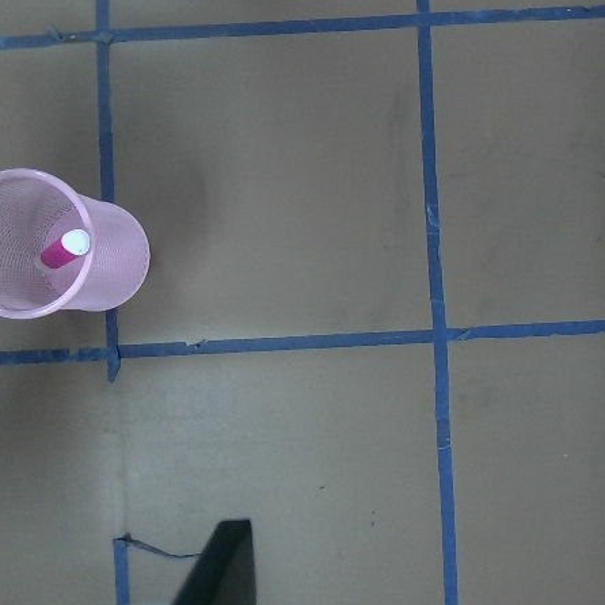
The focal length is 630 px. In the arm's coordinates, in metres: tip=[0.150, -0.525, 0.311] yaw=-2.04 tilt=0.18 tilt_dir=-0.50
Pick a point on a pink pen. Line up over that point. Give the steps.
Pink pen: pixel (73, 244)
Going straight down, the gripper lands at: (411, 409)
Error right in the image ≈ -0.196 m
Error up in the image ≈ 0.109 m
Image right, in the arm's axes = (cos(yaw), sin(yaw)) = (cos(-2.04), sin(-2.04)) = (-0.452, -0.892)
Image up, in the arm's axes = (-sin(yaw), cos(yaw)) = (0.892, -0.452)
Move = error right * image right + error up * image up = -0.196 * (-0.452, -0.892) + 0.109 * (0.892, -0.452) = (0.186, 0.126) m
Goal = tip + move = (0.150, -0.525) + (0.186, 0.126) = (0.336, -0.399) m
Distance to move = sqrt(0.186^2 + 0.126^2) = 0.225 m
Lined up before moving (within 0.02 m)? 0.225 >= 0.02, so no
